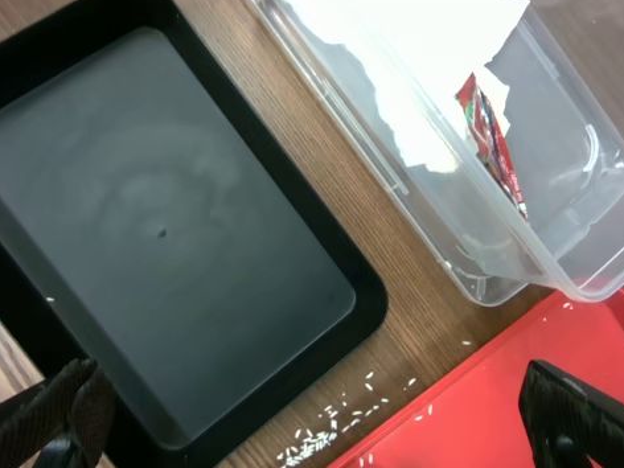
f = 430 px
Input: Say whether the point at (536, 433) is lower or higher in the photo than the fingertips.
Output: Lower.
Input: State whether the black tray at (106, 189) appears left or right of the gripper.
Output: Left.
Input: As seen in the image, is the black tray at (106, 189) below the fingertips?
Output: No.
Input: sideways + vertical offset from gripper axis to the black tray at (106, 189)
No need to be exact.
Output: 0.14 meters to the left; 0.03 meters down.
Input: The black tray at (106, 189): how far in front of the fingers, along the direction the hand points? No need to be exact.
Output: 0.20 meters.
